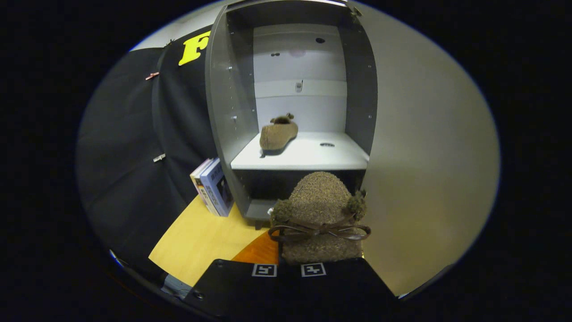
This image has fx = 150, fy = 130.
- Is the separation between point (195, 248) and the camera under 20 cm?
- nope
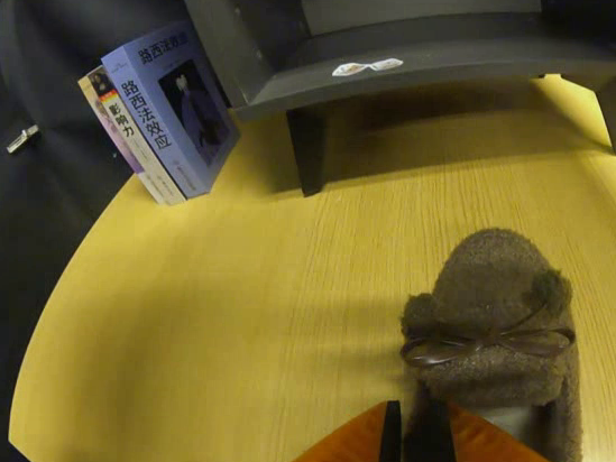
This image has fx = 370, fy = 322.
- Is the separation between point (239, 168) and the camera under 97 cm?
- yep
